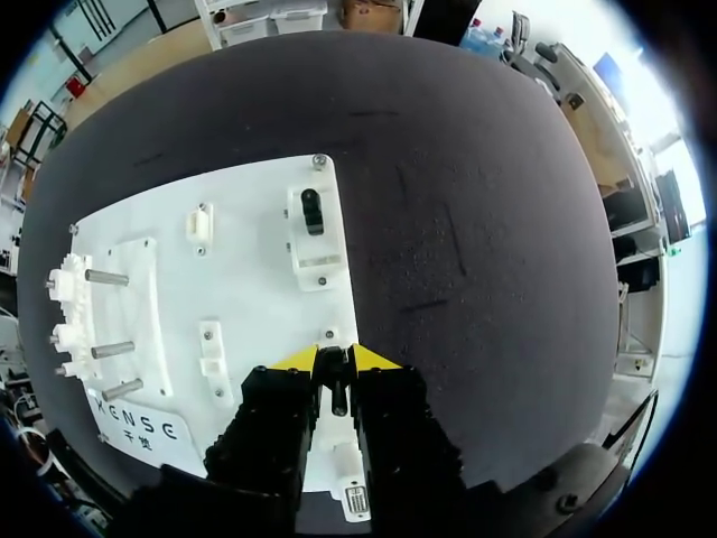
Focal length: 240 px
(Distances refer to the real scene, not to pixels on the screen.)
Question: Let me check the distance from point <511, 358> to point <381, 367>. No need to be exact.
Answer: In the real scene, point <511, 358> and point <381, 367> are separated by 15 centimeters, point to point.

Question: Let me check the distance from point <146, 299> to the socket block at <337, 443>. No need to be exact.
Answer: In the real scene, point <146, 299> and the socket block at <337, 443> are separated by 17 centimeters, point to point.

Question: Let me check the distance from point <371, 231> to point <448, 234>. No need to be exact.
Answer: In the real scene, point <371, 231> and point <448, 234> are separated by 6 centimeters, point to point.

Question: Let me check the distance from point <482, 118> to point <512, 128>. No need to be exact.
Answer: In the real scene, point <482, 118> and point <512, 128> are separated by 5 centimeters, point to point.

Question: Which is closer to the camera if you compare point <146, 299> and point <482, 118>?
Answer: Between point <146, 299> and point <482, 118>, the one closer to the camera is point <146, 299>.

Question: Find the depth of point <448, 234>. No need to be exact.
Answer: Point <448, 234> has a depth from the camera of 16 centimeters.

